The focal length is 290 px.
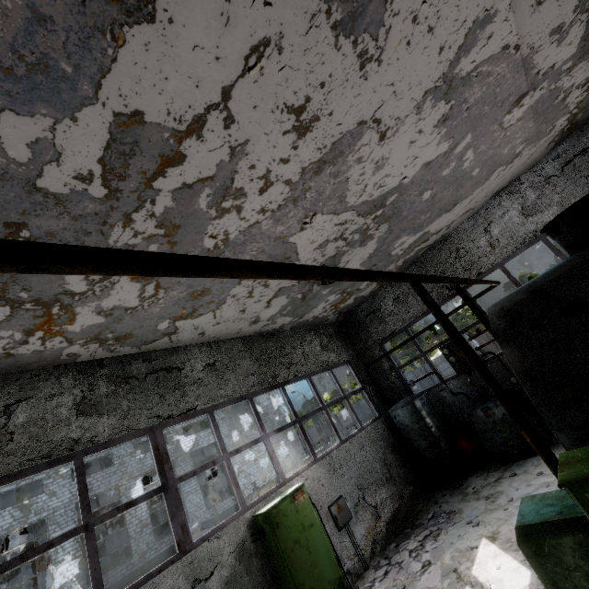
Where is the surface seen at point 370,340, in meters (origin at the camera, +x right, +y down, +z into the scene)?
(3.31, 1.99, 12.84)

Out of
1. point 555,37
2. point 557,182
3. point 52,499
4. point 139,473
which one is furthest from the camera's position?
point 139,473

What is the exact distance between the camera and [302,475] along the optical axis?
7.93 meters

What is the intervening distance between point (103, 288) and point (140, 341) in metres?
2.38

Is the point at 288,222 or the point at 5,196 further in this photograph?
the point at 288,222

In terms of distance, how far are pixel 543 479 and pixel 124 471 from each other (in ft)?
94.3

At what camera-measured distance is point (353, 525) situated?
7.95m

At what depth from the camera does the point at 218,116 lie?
136 inches

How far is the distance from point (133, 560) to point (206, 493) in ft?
40.0

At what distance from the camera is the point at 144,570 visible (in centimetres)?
1870

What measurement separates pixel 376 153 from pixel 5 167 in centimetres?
510

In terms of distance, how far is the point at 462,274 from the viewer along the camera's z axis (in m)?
10.4

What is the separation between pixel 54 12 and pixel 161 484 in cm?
716

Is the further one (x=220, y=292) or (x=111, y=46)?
(x=220, y=292)

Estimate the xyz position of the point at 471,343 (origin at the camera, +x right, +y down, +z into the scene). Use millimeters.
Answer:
(6067, 1686, 10086)

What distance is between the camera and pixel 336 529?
7.58 metres

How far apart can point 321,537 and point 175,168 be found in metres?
8.07

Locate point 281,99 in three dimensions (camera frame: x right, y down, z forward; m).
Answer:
(-0.17, -2.41, 3.64)

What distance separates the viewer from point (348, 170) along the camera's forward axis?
530 cm

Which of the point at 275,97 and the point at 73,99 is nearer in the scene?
the point at 73,99

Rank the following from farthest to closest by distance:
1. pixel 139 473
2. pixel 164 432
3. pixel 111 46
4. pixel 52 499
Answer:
pixel 164 432 > pixel 139 473 > pixel 52 499 > pixel 111 46

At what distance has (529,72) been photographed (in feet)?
17.6

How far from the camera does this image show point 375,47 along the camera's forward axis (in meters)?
3.64
